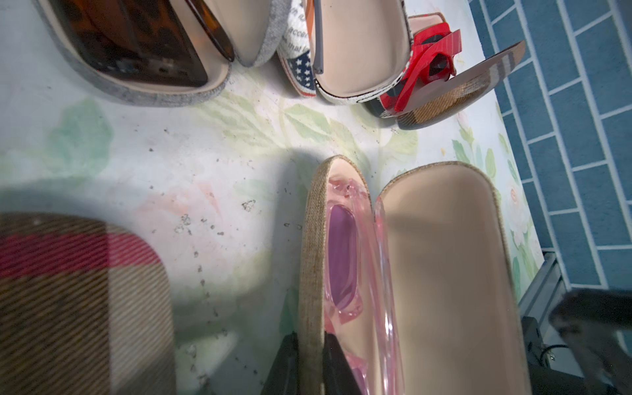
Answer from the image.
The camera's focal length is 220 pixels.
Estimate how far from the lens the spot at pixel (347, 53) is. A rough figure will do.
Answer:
Roughly 14 cm.
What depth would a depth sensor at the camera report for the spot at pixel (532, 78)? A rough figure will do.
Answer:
Roughly 38 cm.
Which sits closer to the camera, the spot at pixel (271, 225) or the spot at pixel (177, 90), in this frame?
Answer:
The spot at pixel (177, 90).
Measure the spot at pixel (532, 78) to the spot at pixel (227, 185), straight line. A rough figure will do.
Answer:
Roughly 55 cm.
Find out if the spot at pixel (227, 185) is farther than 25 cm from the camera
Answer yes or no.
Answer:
No.
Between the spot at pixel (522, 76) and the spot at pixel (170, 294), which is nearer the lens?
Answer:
The spot at pixel (170, 294).
